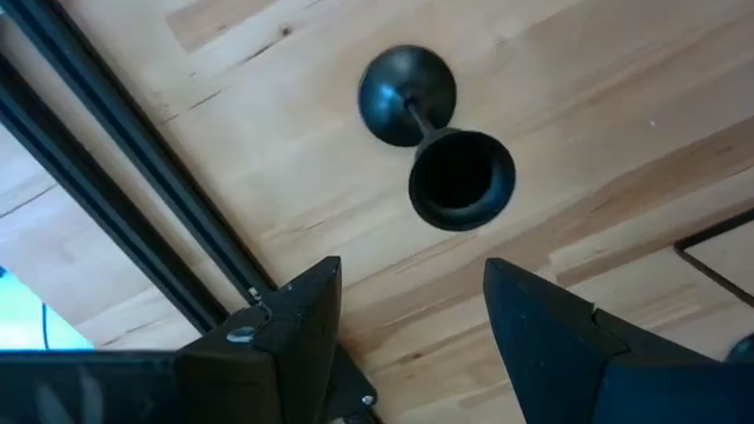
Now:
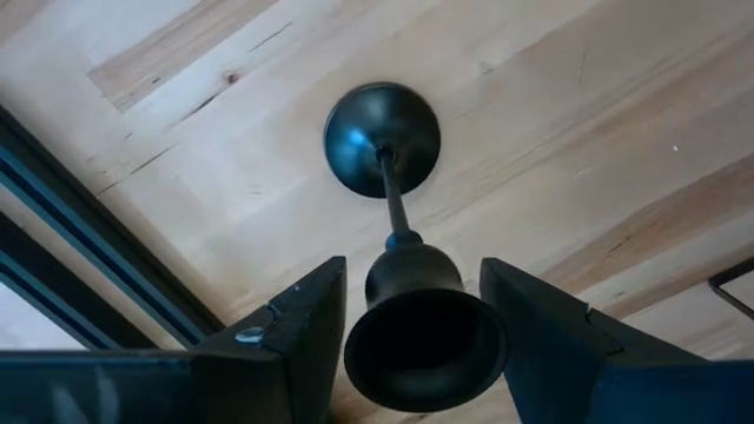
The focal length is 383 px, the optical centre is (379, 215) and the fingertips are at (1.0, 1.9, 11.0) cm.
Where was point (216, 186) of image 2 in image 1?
[260, 126]
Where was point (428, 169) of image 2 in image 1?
[444, 123]
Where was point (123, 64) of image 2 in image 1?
[196, 10]
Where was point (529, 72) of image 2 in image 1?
[537, 46]
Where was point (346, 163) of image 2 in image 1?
[377, 113]
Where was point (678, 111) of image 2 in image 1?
[656, 90]
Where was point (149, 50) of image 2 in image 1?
[220, 1]
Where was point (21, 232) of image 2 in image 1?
[89, 154]
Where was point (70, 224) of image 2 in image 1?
[137, 148]
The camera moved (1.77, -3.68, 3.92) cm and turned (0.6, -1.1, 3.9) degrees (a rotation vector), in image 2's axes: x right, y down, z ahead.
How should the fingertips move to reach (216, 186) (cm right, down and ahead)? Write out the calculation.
Match in image 1: (260, 126)
Lens distortion: small
Corrected for the turn = (260, 126) rotated by (-0.6, 1.1, -3.9) degrees = (263, 139)
Disparity in x = 263 − 216 = 47 px
Pixels from centre = 263 − 379 = -116 px
Depth = (focal length × move right − pixels from centre × move ahead) / disparity = (383 × 1.77 − (-116) × 3.92) / 47 = (677.91 − (-454.72)) / 47 = 1132.63 / 47 = 24.1 cm
Right of the camera = (x − centre x) × depth / focal length = (216 − 379) × 24.1 / 383 = -10.3 cm
Down from the camera = (y − centre y) × depth / focal length = (186 − 215) × 24.1 / 383 = -1.8 cm
From the fingertips = (right, down, depth) − fingertips = (-10.3, -1.8, 24.1) − (1.0, 1.9, 11.0) = (-11.3, -3.7, 13.1) cm
Would closing now pinch that exact spot? no
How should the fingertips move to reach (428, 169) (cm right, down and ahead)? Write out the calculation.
Match in image 1: (444, 123)
Lens distortion: small
Corrected for the turn = (444, 123) rotated by (-0.6, 1.1, -3.9) degrees = (445, 122)
Disparity in y = 122 − 169 = -47 px
Pixels from centre = 122 − 215 = -93 px
Depth = (focal length × move down − pixels from centre × move ahead) / disparity = (383 × (-3.68) − (-93) × 3.92) / (-47) = (-1409.44 − (-364.56)) / (-47) = -1044.88 / (-47) = 22.2 cm
Right of the camera = (x − centre x) × depth / focal length = (428 − 379) × 22.2 / 383 = 2.8 cm
Down from the camera = (y − centre y) × depth / focal length = (169 − 215) × 22.2 / 383 = -2.7 cm
From the fingertips = (right, down, depth) − fingertips = (2.8, -2.7, 22.2) − (1.0, 1.9, 11.0) = (1.8, -4.6, 11.2) cm
Would closing now pinch that exact spot? no
